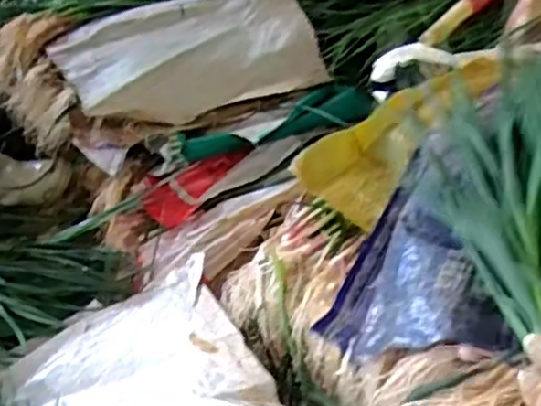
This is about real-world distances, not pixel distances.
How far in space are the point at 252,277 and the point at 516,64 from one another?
36.8 cm

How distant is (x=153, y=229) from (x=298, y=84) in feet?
1.37

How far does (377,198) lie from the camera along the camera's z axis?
71.3 cm

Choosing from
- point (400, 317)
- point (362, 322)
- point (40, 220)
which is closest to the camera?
point (400, 317)

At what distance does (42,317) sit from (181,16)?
75.9 cm

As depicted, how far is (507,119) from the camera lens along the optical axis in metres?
0.59

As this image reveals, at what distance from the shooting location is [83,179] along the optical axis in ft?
4.43

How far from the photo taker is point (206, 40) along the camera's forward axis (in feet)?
4.47

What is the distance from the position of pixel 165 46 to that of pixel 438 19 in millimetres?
526

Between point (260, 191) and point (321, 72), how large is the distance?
32.5 cm

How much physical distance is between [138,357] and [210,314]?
0.10 metres

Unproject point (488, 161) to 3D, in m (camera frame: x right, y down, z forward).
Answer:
(0.185, -0.035, 0.570)

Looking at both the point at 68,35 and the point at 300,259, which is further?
the point at 68,35

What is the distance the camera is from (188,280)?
0.86 m

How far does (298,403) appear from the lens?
69.4 centimetres

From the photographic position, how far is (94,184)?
53.70 inches

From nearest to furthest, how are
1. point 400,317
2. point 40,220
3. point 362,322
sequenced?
1. point 400,317
2. point 362,322
3. point 40,220

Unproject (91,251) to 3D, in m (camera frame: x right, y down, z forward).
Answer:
(-0.327, 0.089, 1.216)

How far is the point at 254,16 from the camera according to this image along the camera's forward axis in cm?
141.0

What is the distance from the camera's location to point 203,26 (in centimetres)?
139.5

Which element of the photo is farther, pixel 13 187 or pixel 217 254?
pixel 13 187

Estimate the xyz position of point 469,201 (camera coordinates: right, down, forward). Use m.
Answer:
(0.168, -0.001, 0.567)

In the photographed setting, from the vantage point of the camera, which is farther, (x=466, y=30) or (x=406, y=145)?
(x=466, y=30)
